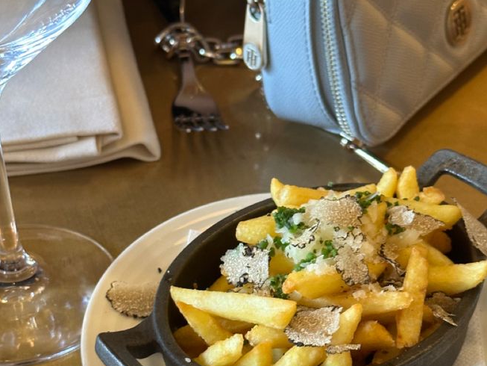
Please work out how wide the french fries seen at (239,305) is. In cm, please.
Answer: 0.9 centimeters
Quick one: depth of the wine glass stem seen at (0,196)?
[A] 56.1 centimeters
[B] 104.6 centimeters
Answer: A
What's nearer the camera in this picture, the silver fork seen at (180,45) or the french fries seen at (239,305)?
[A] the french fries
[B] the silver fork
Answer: A
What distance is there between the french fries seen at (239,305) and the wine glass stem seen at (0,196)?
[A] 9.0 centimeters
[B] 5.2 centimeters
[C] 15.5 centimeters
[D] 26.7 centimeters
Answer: C
